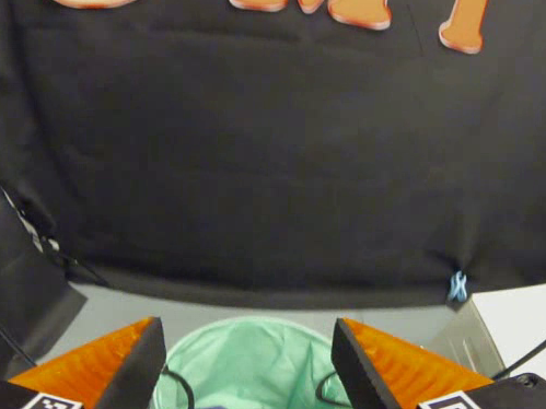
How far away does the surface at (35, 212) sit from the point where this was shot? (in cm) 81.3 centimeters
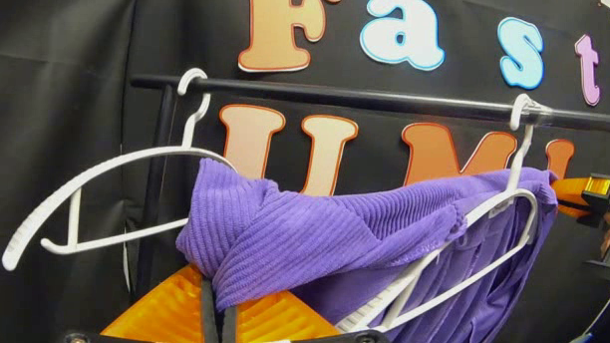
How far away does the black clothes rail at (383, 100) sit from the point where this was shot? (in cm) 25.6 centimeters
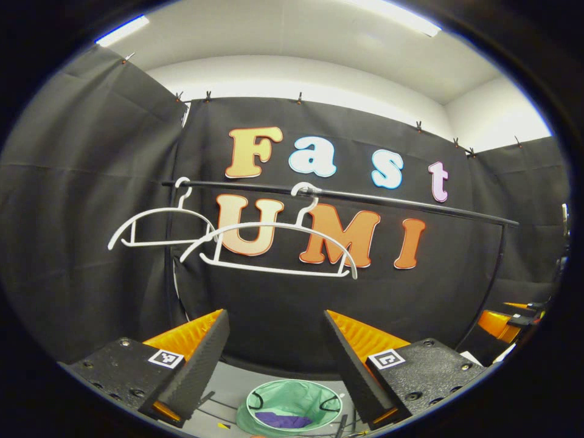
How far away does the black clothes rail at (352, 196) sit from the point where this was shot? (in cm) 35.6 centimeters
